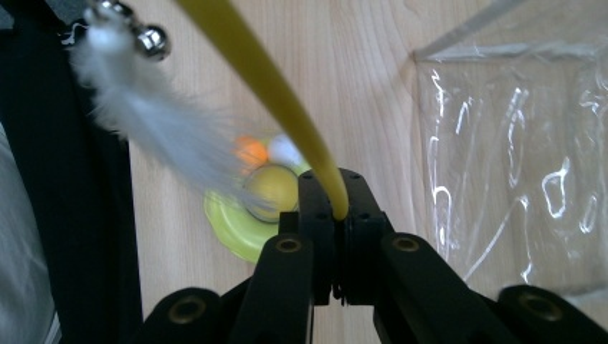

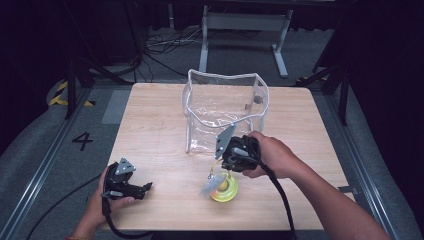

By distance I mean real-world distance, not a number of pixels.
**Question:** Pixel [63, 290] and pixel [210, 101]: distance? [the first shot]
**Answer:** 21 centimetres

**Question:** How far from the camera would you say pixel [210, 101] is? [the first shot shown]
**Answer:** 26 centimetres

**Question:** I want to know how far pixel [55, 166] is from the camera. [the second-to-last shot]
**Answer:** 28 centimetres

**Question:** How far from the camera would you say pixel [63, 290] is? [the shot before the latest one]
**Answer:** 27 centimetres

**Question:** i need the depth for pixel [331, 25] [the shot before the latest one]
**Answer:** 27 centimetres

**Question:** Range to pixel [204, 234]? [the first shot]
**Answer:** 25 centimetres

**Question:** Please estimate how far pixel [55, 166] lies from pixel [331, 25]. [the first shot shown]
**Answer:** 28 centimetres

